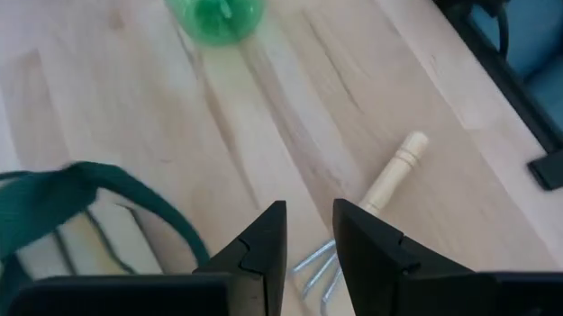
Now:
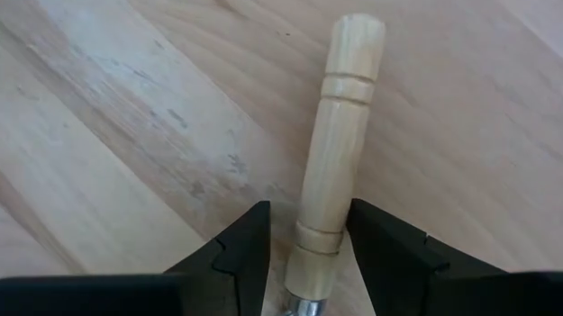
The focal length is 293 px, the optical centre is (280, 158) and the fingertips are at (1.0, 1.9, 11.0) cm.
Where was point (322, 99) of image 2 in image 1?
[393, 157]
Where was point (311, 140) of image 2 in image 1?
[381, 172]
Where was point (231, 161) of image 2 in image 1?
[335, 165]
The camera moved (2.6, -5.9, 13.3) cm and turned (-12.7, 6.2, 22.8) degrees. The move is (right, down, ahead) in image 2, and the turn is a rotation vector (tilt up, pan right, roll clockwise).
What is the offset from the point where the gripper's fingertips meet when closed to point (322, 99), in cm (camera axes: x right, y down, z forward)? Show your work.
In image 1: (393, 157)
Lens distortion: small
With the camera's turn undone = (393, 157) rotated by (12.7, -6.2, -22.8) degrees = (340, 55)
Parallax in y = 55 - 99 = -44 px
Pixels from centre = 55 - 158 = -103 px
Depth = (focal length × move down - pixels from centre × move ahead) / parallax = (293 × (-5.9) - (-103) × 13.3) / (-44) = (-1728.7 - (-1369.9)) / (-44) = -358.8 / (-44) = 8.2 cm
Right of the camera = (x - centre x) × depth / focal length = (322 - 280) × 8.2 / 293 = 1.2 cm
Down from the camera = (y - centre y) × depth / focal length = (99 - 158) × 8.2 / 293 = -1.7 cm
From the fingertips = (right, down, depth) - fingertips = (1.2, -1.7, 8.2) - (1.0, 1.9, 11.0) = (0.2, -3.6, -2.8) cm
Would closing now pinch that exact spot? no
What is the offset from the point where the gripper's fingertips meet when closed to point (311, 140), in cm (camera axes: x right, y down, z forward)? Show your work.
In image 1: (381, 172)
Lens distortion: small
With the camera's turn undone = (381, 172) rotated by (12.7, -6.2, -22.8) degrees = (334, 74)
Parallax in y = 74 - 140 = -66 px
Pixels from centre = 74 - 158 = -84 px
Depth = (focal length × move down - pixels from centre × move ahead) / parallax = (293 × (-5.9) - (-84) × 13.3) / (-66) = (-1728.7 - (-1117.2)) / (-66) = -611.5 / (-66) = 9.3 cm
Right of the camera = (x - centre x) × depth / focal length = (311 - 280) × 9.3 / 293 = 1.0 cm
Down from the camera = (y - centre y) × depth / focal length = (140 - 158) × 9.3 / 293 = -0.6 cm
From the fingertips = (right, down, depth) - fingertips = (1.0, -0.6, 9.3) - (1.0, 1.9, 11.0) = (0.0, -2.5, -1.7) cm
Would closing now pinch that exact spot? no
